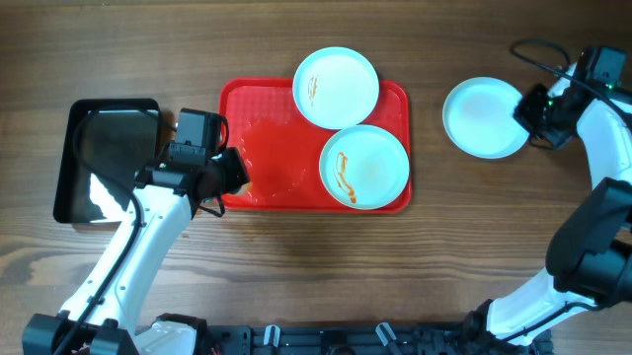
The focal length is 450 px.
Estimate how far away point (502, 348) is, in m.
0.685
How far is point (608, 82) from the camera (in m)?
0.658
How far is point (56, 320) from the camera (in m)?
0.409
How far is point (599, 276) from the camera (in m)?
0.474
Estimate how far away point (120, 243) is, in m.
0.478
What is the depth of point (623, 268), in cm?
46.9
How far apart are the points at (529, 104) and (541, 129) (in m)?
0.049
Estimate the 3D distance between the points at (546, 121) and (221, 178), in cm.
53.8
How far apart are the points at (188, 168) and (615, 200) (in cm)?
47.5
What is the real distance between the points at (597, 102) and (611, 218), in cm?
20.3
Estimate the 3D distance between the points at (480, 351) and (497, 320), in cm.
11.0
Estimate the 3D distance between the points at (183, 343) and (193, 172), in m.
0.259
